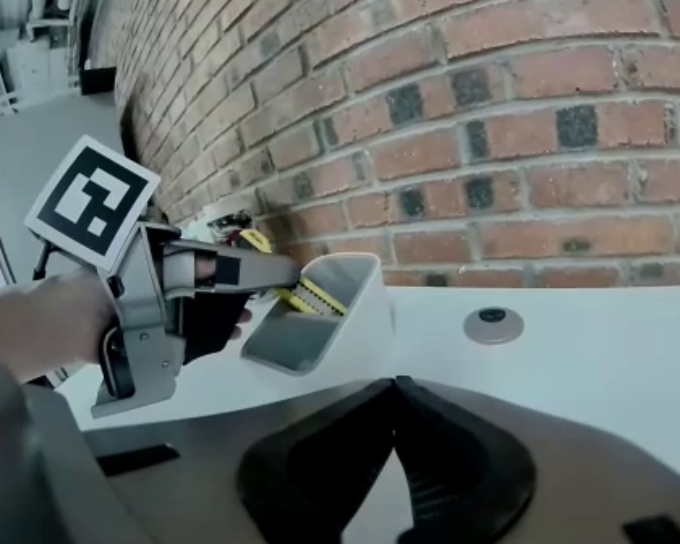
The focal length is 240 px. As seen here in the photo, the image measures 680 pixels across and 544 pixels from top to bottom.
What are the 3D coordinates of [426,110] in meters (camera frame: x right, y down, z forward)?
(0.088, -0.178, 0.225)

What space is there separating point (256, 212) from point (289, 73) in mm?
262

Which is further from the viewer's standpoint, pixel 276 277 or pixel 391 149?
pixel 391 149

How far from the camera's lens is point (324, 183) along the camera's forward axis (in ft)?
1.159

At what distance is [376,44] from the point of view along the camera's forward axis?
0.217 meters

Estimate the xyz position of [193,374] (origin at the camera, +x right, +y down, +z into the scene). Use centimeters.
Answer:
(-20.1, 13.7, 30.9)

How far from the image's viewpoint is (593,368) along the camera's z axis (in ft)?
0.379

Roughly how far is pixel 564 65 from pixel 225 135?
537 mm

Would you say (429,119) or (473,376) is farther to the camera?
(429,119)

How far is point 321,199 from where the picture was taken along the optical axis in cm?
37.1

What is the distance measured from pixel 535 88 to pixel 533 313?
8.89 inches

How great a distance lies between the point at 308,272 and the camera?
0.261m

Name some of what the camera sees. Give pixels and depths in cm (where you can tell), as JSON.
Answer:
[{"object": "knife", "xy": [293, 298], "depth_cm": 22.6}, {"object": "box", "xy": [345, 297]}]

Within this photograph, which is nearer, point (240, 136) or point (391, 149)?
point (391, 149)

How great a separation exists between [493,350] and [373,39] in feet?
1.168

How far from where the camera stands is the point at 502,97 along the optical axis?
173mm

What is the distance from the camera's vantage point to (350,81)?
25.7 cm

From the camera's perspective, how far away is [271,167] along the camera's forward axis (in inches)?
15.87
